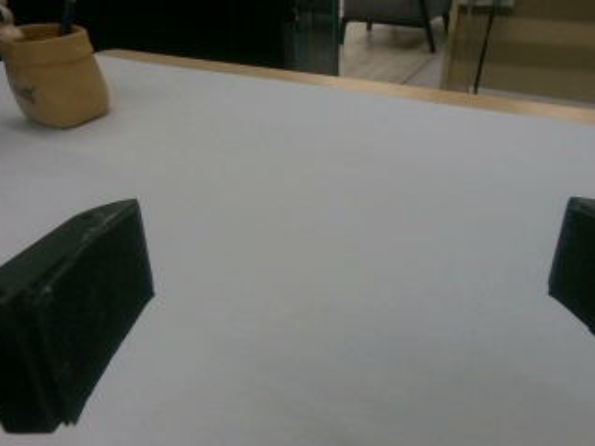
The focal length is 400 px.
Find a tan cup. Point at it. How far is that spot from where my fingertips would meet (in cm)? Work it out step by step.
Where the fingertips would meet: pixel (352, 254), depth: about 11.2 cm
Tan cup: pixel (54, 77), depth: about 35.0 cm
Ahead = object depth - fingertip depth = 35.0 - 11.2 = 23.8 cm
Right of the fingertips: about -24.1 cm
Down from the fingertips: about -13.7 cm
Total distance = sqrt(ahead^2 + right^2 + down^2) = sqrt(23.8^2 + (-24.1)^2 + (-13.7)^2) = 36.5 cm
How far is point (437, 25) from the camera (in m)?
3.611
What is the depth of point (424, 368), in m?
0.166
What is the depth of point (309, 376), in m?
0.166
